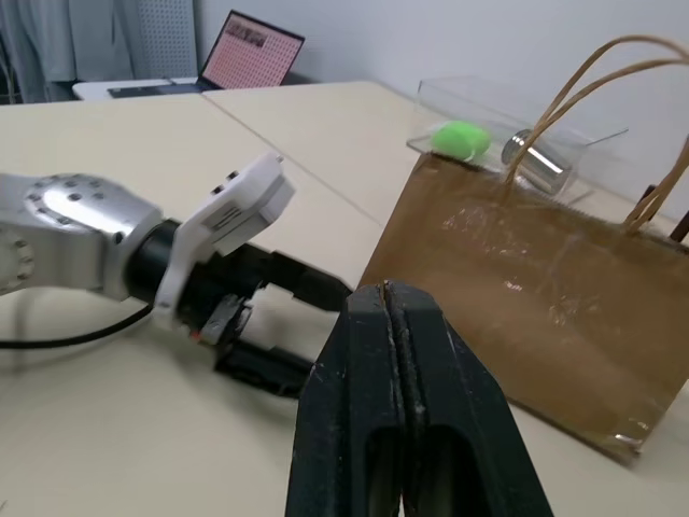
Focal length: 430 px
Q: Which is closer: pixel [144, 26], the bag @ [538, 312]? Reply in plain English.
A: Measured from the camera, the closer of pixel [144, 26] and the bag @ [538, 312] is the bag @ [538, 312].
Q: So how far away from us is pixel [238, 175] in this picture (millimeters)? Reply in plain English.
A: Relative to the camera, pixel [238, 175] sits at a depth of 212 mm.
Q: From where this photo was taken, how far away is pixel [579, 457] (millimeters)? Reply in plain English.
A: In this image, the depth of pixel [579, 457] is roughly 269 mm.
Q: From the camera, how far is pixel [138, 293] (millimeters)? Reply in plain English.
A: From the viewpoint of this photo, pixel [138, 293] is 238 mm away.
